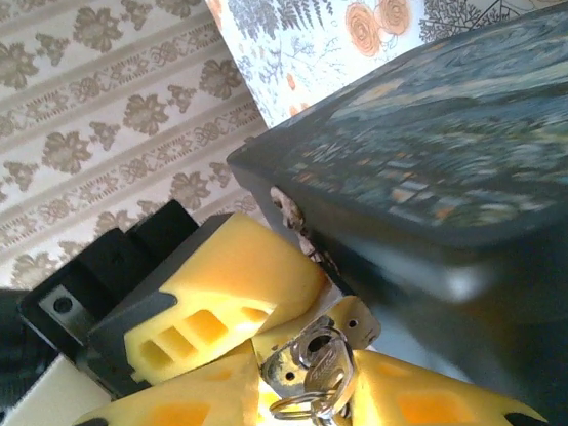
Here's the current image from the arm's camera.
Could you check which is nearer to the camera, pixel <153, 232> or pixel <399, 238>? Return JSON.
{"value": "pixel <399, 238>"}
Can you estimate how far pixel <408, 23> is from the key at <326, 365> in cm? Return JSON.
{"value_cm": 22.5}
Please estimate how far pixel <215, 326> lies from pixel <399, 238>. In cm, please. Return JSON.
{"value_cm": 6.1}
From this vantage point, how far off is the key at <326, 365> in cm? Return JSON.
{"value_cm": 8.8}
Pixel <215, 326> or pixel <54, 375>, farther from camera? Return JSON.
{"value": "pixel <54, 375>"}
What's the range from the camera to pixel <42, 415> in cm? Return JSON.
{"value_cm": 13.3}
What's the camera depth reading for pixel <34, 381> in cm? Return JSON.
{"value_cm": 18.3}
